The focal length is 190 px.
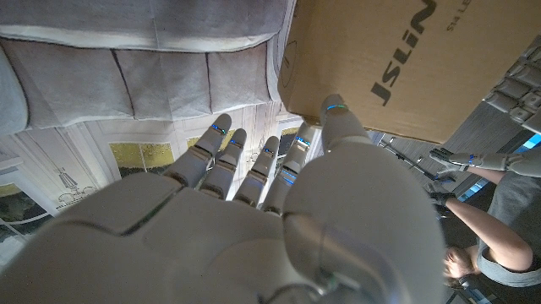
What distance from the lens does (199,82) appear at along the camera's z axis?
18.08 inches

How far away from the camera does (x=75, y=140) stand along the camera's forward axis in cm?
44.7

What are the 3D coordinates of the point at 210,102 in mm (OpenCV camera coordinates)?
(-149, -132, 499)

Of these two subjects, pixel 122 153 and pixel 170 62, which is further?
pixel 122 153

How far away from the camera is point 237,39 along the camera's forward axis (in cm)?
44.2

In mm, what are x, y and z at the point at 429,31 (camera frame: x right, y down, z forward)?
(104, -74, 120)

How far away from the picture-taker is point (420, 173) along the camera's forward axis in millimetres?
1737

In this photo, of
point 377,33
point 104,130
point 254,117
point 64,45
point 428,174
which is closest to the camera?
point 377,33

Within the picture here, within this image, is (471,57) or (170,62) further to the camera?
(170,62)

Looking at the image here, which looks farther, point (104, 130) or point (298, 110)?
point (104, 130)

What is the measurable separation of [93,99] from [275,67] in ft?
1.47

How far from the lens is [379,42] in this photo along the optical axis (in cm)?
12.4

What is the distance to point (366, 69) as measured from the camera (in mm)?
133

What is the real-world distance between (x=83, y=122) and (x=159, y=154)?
0.552 feet

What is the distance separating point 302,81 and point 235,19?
0.38 m

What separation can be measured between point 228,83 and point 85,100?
1.036 feet

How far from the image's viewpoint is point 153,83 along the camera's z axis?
43.5 centimetres

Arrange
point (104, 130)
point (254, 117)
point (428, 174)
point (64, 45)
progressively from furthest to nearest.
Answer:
point (428, 174), point (254, 117), point (104, 130), point (64, 45)

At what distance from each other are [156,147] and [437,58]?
56.2cm

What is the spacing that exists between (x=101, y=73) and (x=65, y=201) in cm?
36.4

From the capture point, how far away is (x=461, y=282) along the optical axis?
3.565ft

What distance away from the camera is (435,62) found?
0.427ft

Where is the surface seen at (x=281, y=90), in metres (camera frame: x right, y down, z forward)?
(0.014, -0.056, 0.172)
